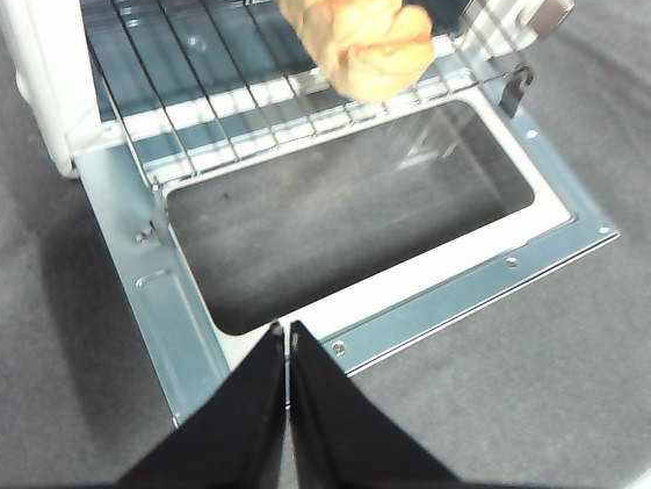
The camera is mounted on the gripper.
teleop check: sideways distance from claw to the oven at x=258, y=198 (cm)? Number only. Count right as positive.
-2.0
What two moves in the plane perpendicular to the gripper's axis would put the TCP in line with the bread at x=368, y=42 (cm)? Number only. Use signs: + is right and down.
[+4.0, -5.8]
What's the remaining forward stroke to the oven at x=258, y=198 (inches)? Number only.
8.2
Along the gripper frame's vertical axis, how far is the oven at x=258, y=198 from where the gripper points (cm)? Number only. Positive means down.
+4.0
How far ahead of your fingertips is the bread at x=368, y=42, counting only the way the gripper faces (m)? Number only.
0.163
